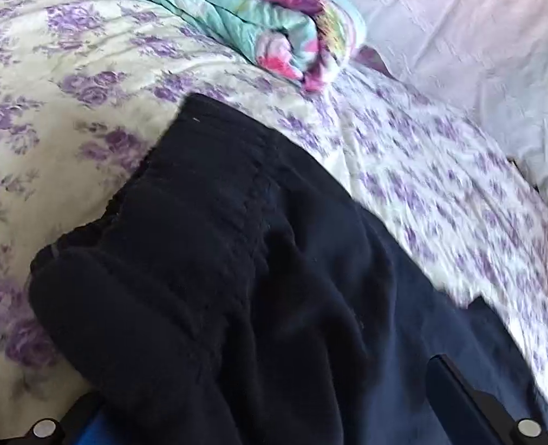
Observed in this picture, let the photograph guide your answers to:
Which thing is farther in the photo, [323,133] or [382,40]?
[382,40]

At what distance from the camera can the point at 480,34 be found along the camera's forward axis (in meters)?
0.56

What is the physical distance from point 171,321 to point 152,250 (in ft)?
0.08

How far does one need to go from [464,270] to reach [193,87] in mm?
347

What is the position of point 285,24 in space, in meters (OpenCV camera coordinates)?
(0.011, -0.229, 0.332)

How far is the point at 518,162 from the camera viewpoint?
0.67m

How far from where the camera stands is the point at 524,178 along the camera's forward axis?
2.244 feet

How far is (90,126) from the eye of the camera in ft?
0.52

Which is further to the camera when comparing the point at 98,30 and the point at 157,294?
the point at 98,30

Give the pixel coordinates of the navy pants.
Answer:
(291, 333)

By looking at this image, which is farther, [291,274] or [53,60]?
[53,60]

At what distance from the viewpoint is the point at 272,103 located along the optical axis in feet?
0.93

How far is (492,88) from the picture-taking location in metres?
0.61

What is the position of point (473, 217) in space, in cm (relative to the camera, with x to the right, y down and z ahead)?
(37.1, -1.9, 54.4)

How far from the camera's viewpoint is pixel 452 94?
0.66m

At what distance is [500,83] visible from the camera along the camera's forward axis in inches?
23.50

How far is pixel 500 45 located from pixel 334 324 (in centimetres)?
80.4

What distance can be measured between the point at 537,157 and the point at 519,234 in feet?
0.70
